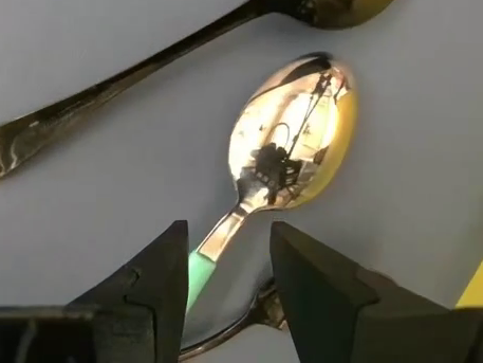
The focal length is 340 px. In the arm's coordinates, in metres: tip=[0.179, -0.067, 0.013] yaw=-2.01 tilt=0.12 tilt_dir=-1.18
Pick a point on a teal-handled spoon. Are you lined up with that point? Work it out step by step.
Teal-handled spoon: at (283, 163)
Going straight down, the gripper lands at: (222, 209)
Gap right in the image ≈ 0.019 m
Gap up in the image ≈ 0.020 m
Image right, in the arm's axes = (cos(yaw), sin(yaw)) = (cos(-2.01), sin(-2.01)) = (-0.425, -0.905)
Image up, in the arm's axes = (-sin(yaw), cos(yaw)) = (0.905, -0.425)
Move = gap right × image right + gap up × image up = 0.019 × (-0.425, -0.905) + 0.020 × (0.905, -0.425) = (0.010, -0.026) m
New position = tip + move = (0.179, -0.067) + (0.010, -0.026) = (0.189, -0.093) m
Length of the move = √(0.010² + (-0.026)²) = 0.028 m
Lined up (within 0.02 m)? 0.028 ≥ 0.02, so no
